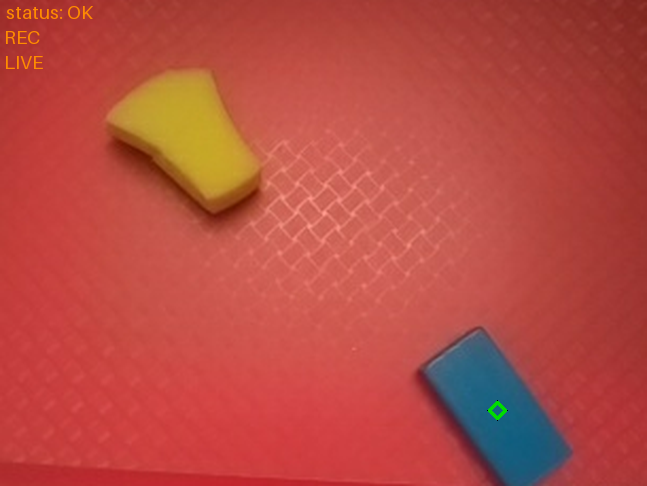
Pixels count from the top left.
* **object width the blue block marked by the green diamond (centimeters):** 3
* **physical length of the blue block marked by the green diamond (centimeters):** 6
